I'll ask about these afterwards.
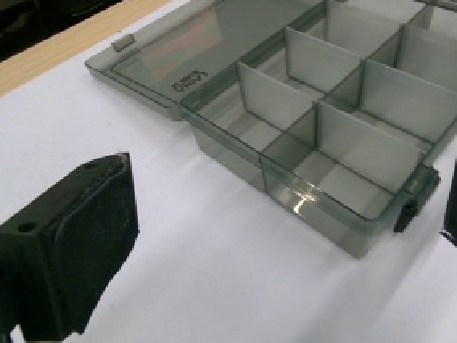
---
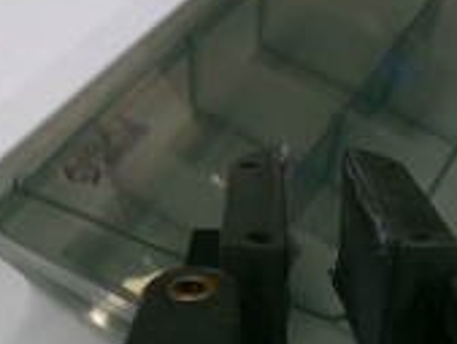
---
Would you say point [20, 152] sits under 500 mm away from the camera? yes
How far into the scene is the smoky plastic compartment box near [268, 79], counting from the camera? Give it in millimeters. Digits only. 248
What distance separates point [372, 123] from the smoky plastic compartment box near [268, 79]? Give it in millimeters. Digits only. 47
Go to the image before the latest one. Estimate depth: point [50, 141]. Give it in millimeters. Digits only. 269
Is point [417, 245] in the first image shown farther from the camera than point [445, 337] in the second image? yes
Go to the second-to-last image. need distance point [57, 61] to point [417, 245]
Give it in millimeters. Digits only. 371
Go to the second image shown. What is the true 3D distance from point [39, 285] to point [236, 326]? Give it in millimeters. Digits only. 140
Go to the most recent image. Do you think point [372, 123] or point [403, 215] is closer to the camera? point [403, 215]
